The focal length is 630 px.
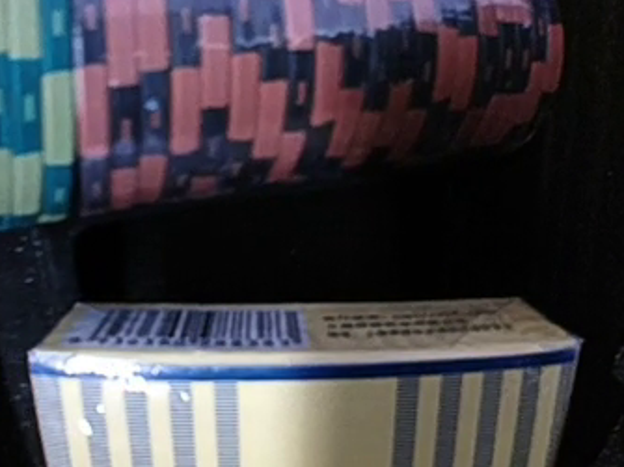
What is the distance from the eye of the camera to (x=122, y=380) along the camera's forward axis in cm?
6.5

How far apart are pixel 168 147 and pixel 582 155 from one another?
0.071m

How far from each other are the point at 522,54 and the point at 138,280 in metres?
0.072

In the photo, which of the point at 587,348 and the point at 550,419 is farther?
the point at 587,348

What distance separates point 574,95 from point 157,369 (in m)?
0.078

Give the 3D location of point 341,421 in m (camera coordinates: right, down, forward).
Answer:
(0.003, 0.021, 0.067)

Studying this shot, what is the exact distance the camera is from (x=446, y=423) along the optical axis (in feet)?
0.226

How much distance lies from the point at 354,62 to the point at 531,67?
0.029 m

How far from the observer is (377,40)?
7.4 cm

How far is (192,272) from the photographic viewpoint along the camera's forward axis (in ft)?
0.361

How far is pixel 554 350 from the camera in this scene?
69mm

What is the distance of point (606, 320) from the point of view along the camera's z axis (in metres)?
0.116

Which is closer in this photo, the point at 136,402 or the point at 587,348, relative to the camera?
the point at 136,402

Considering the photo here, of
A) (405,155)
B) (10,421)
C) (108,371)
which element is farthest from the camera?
(10,421)

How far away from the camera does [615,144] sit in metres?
0.103

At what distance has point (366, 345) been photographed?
6.9cm

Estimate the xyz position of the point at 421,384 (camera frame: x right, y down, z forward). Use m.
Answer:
(0.012, 0.017, 0.067)

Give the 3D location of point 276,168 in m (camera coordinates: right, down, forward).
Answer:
(-0.004, -0.008, 0.080)

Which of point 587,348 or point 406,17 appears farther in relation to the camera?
point 587,348

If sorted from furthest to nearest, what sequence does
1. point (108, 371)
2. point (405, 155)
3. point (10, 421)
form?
1. point (10, 421)
2. point (405, 155)
3. point (108, 371)

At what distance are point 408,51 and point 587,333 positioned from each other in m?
0.072

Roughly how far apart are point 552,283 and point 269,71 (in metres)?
0.069

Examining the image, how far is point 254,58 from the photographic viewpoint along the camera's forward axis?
0.068 m
